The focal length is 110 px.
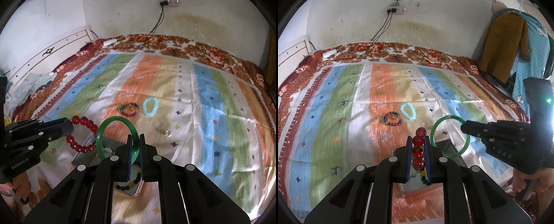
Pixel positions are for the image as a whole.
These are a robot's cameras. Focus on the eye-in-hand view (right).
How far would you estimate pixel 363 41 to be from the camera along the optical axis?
2.466 ft

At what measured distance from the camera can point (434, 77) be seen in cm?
67.2

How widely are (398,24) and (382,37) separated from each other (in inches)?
8.43

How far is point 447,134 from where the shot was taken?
33.9 centimetres

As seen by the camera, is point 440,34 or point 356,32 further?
point 440,34

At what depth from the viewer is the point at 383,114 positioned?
1.123 feet

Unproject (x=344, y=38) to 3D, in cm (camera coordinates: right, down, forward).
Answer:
(-71.3, -72.7, 64.2)

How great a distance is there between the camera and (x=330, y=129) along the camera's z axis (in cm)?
23.5

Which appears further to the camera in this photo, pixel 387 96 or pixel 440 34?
pixel 440 34

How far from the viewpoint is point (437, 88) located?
0.56 m

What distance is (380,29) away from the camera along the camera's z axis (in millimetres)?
716

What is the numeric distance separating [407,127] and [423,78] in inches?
14.87

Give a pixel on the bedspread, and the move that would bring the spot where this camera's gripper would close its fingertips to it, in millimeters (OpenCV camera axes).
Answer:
[347,120], offset (-220, -13, 148)

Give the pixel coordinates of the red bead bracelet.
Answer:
(418, 150)

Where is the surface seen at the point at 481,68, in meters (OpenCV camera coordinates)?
(0.754, -0.537, 1.014)

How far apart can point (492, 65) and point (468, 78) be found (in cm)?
42.6

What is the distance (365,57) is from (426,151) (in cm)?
85.3

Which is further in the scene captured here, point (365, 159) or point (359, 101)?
point (359, 101)

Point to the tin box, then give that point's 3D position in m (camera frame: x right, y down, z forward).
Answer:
[416, 182], at (-0.003, 0.118, 0.153)

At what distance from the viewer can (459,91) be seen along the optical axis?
0.61m
